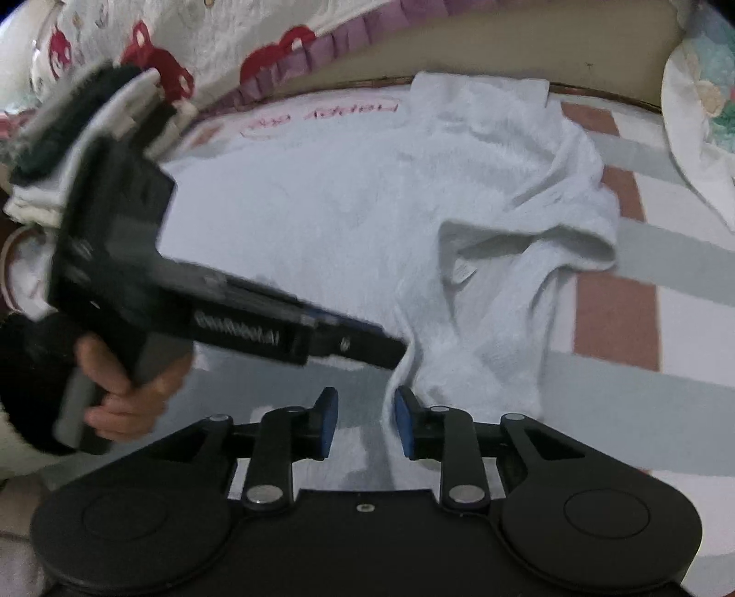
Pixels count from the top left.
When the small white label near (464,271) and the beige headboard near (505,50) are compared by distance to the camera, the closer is the small white label.
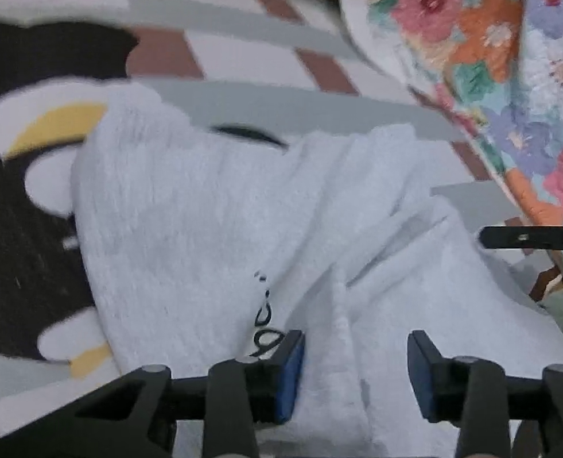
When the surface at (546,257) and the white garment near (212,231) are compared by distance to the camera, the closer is the white garment near (212,231).
